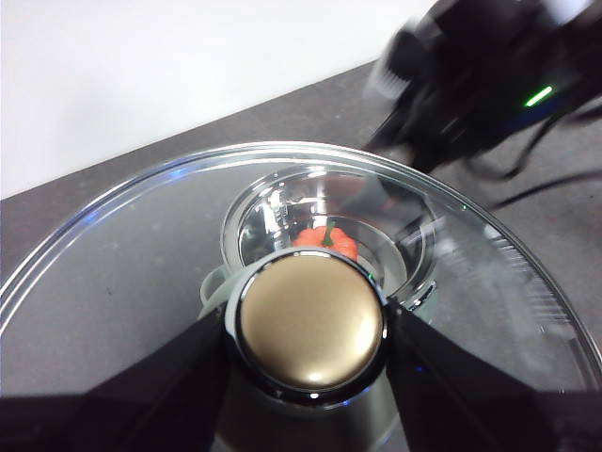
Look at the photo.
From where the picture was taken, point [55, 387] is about 51.7 cm away.
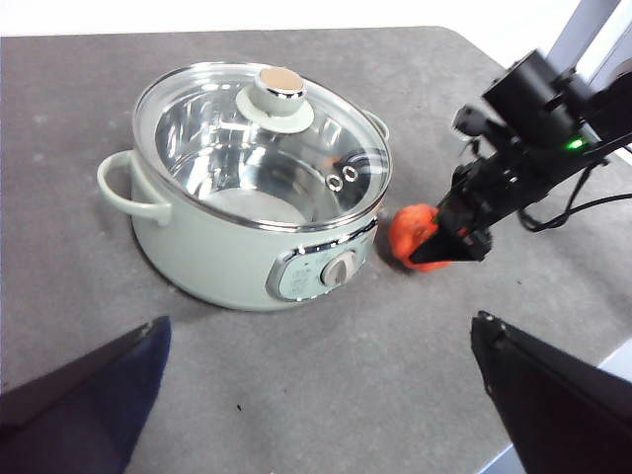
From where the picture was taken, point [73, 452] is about 8.7 cm away.
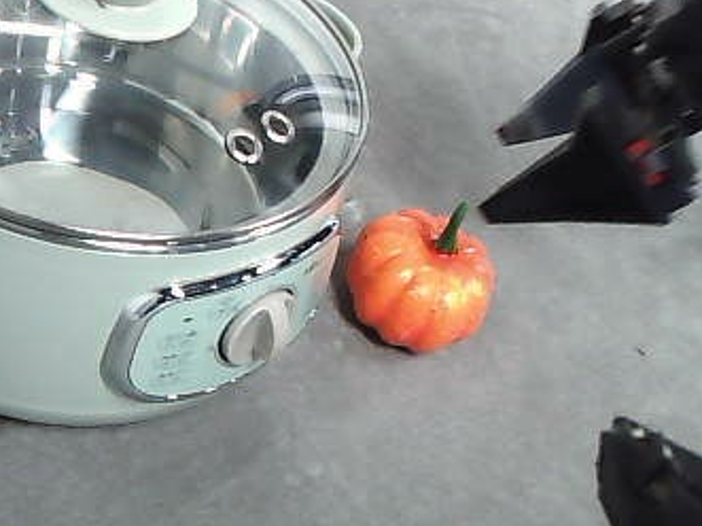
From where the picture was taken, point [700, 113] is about 45.3 cm away.
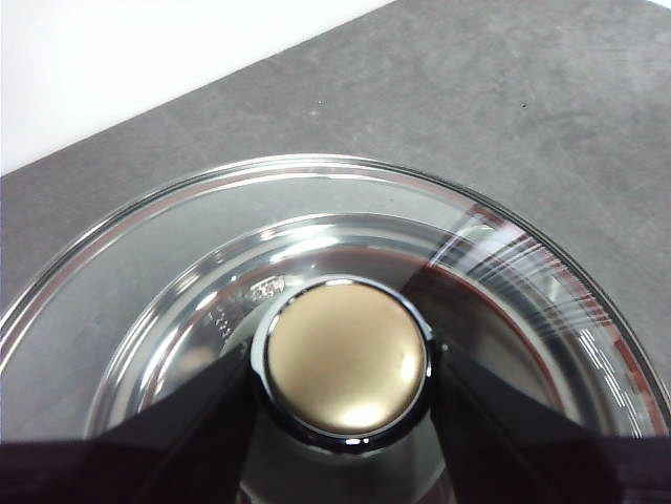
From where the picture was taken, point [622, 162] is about 52.4 cm away.
